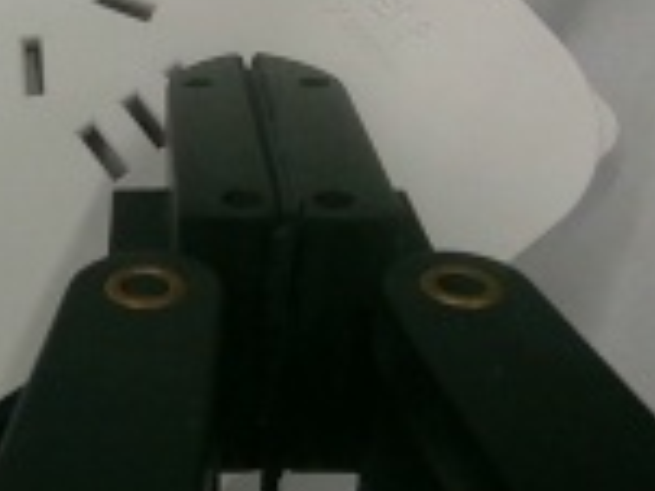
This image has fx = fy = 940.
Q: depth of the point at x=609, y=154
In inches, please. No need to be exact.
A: 6 in.
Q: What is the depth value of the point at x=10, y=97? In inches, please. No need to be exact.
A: I'd say 4 in.
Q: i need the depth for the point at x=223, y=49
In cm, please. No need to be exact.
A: About 11 cm from the camera.
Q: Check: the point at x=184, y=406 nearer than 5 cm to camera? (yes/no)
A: no
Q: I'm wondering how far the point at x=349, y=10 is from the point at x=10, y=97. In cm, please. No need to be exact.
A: Best guess: 4 cm.
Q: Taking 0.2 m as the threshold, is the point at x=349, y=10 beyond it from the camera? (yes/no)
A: no
